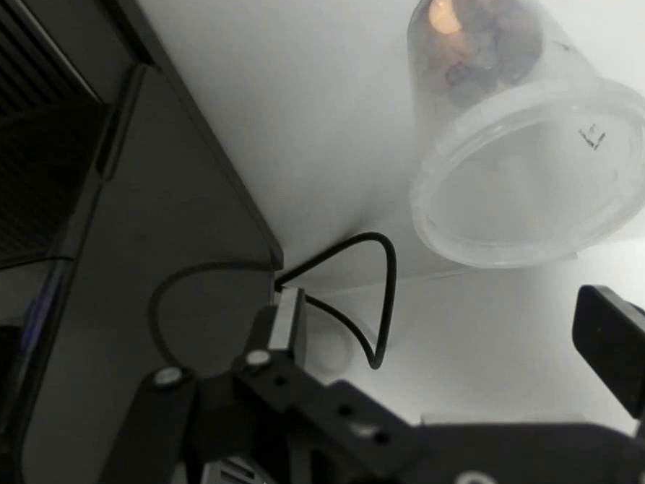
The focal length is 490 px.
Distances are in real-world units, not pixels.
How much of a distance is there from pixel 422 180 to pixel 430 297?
11.83 inches

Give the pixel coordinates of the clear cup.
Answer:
[521,130]

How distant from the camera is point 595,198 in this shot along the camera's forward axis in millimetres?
238

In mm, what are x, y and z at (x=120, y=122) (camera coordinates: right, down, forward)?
(-92, -54, 229)

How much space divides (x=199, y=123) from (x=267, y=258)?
131mm

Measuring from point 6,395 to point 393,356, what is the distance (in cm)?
35.3

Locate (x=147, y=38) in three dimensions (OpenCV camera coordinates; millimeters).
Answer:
(-94, -110, 271)

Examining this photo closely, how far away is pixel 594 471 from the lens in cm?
7.5

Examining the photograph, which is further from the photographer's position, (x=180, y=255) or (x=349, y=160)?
(x=349, y=160)

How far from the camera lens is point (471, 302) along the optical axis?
1.534 feet

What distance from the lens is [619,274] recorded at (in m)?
0.442

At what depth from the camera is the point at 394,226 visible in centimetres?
43.1

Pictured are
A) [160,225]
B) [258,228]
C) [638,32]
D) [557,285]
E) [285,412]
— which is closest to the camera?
[285,412]

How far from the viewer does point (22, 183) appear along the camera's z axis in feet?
0.871

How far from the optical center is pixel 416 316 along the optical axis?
1.559ft

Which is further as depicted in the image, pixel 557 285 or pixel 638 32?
pixel 557 285

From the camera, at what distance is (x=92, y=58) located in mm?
227

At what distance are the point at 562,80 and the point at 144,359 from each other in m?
0.194
